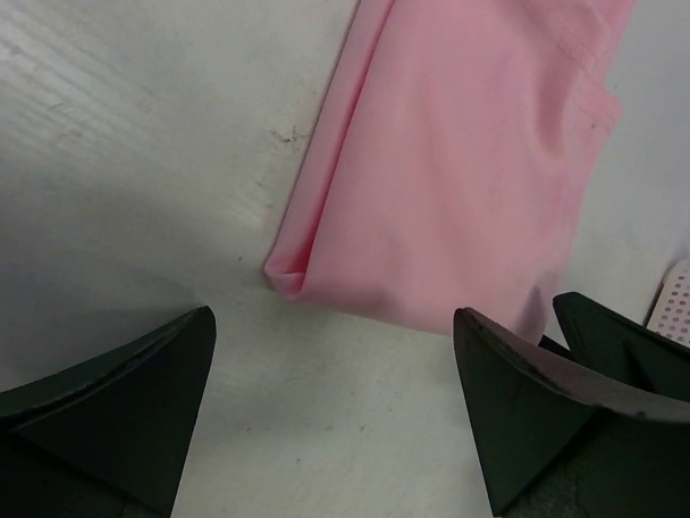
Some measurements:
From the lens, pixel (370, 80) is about 6 in away.
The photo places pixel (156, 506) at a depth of 4 in.
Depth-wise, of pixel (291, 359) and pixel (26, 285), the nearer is pixel (26, 285).
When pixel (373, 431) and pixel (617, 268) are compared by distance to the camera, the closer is pixel (373, 431).
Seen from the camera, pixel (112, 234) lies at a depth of 5 in.
